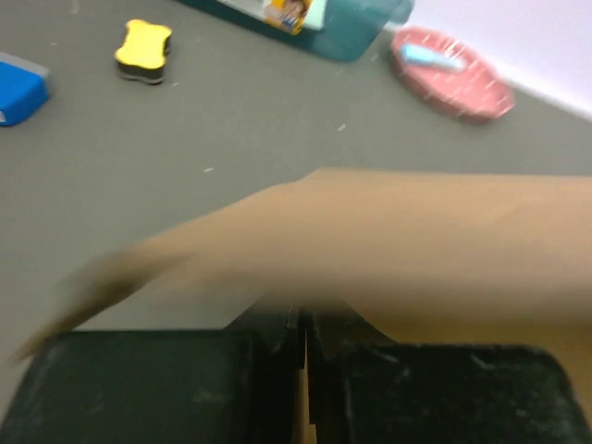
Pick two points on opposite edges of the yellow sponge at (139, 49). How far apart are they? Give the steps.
Actual span ≈ 3.6 cm
Edge pixels: (121, 46), (164, 55)
Span in the image = √((164 - 121)² + (55 - 46)²) = 44 px
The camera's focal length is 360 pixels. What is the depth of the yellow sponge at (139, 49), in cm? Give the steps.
Distance = focal length × actual span / span in the image = 360 × 3.6 / 44 = 29.5 cm
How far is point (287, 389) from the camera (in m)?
0.055
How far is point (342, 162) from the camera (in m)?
0.348
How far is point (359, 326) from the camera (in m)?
0.082
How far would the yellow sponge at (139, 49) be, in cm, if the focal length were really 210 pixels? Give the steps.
Distance = focal length × actual span / span in the image = 210 × 3.6 / 44 = 17.2 cm
